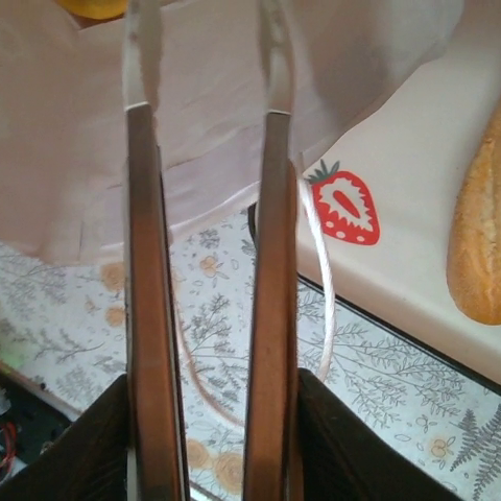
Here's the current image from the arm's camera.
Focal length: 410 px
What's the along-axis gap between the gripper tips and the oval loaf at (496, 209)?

14.3 centimeters

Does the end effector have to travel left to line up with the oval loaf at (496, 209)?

no

